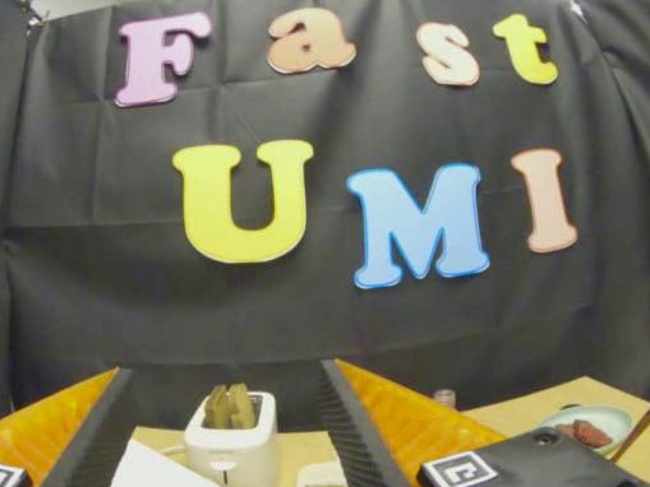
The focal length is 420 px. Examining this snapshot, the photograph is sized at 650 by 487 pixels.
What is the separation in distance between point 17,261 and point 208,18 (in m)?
0.831

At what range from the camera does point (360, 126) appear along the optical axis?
0.848 meters

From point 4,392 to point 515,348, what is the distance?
1.154 metres

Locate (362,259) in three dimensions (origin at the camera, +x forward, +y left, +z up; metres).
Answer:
(0.828, -0.076, -0.038)

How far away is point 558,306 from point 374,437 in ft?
2.998

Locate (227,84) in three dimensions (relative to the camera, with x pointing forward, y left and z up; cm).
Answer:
(82.8, 20.7, 40.3)

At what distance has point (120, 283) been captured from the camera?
77.1 cm

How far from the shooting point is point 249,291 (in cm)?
79.8

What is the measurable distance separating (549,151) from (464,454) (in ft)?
3.260

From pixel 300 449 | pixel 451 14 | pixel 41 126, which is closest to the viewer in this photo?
pixel 300 449

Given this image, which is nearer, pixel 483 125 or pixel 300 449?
pixel 300 449

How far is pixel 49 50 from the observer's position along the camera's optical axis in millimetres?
780

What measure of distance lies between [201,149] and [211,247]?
0.234 metres

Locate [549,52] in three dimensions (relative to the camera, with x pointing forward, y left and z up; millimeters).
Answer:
(924, -688, 564)

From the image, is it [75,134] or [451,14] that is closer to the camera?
[75,134]

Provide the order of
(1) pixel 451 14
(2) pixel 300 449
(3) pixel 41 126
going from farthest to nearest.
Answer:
(1) pixel 451 14
(3) pixel 41 126
(2) pixel 300 449

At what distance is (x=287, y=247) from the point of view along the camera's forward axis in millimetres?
811

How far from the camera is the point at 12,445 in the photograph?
72 mm

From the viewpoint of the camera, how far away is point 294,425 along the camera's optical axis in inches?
31.28

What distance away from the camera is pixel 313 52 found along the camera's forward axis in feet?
2.809

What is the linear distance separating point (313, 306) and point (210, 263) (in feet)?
0.756

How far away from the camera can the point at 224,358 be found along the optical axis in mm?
781
